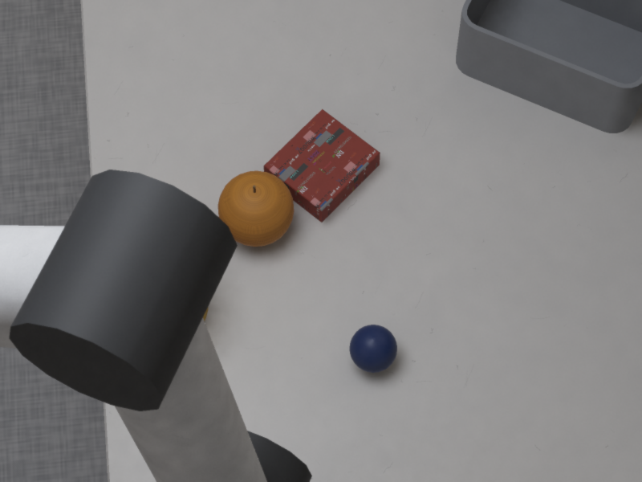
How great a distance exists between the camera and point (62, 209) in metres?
2.396

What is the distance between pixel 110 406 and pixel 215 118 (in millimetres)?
312

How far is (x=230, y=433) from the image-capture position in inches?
41.00

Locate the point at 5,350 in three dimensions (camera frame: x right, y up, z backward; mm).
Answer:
(-447, -155, -2293)

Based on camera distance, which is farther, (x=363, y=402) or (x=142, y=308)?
(x=363, y=402)

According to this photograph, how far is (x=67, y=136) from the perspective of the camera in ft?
8.044

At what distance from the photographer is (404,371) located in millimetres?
1462

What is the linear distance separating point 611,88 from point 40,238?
750 millimetres

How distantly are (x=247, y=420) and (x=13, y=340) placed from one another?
0.571m

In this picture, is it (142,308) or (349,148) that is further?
(349,148)

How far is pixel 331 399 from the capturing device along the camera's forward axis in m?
1.450

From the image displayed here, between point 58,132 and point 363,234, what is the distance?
40.93 inches

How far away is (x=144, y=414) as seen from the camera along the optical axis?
96.5cm

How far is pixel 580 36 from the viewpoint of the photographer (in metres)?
1.622

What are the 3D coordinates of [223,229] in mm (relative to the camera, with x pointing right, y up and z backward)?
(-54, 6, -896)

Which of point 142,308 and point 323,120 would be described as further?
point 323,120

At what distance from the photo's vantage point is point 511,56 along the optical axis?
5.056 ft
